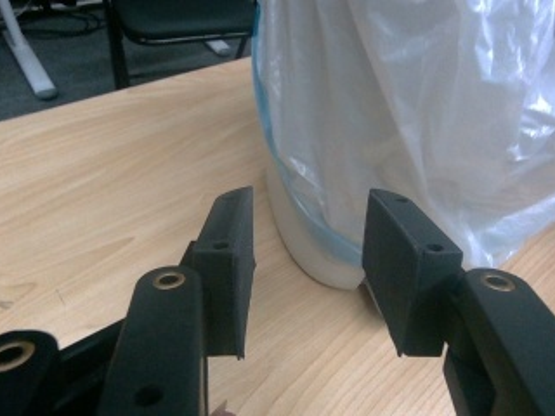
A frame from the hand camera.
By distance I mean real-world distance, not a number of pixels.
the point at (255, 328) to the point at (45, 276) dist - 15 cm
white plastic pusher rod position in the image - white plastic pusher rod not visible
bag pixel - (446, 111)
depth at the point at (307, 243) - 26 cm
